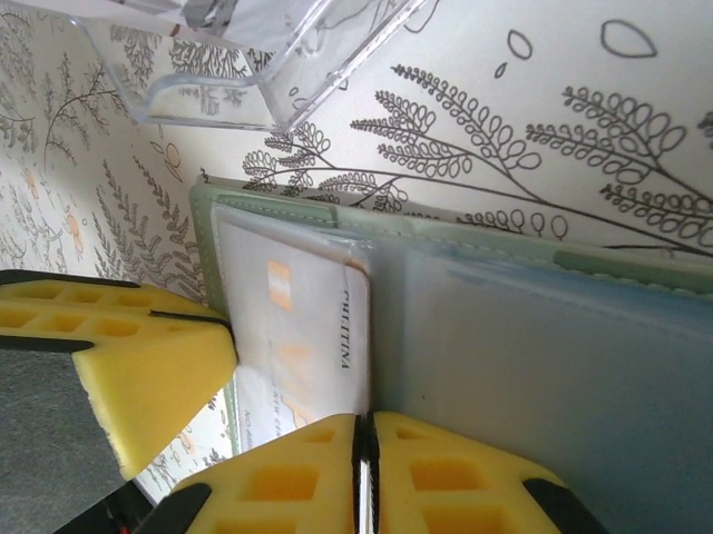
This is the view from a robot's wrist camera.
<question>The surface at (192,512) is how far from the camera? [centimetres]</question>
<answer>5.6</answer>
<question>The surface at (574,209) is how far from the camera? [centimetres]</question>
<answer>6.2</answer>
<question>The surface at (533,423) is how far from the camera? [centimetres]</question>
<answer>7.0</answer>
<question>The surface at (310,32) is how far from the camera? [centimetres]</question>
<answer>8.3</answer>
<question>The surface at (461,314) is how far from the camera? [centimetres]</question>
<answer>7.4</answer>
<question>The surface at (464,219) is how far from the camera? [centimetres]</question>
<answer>7.4</answer>
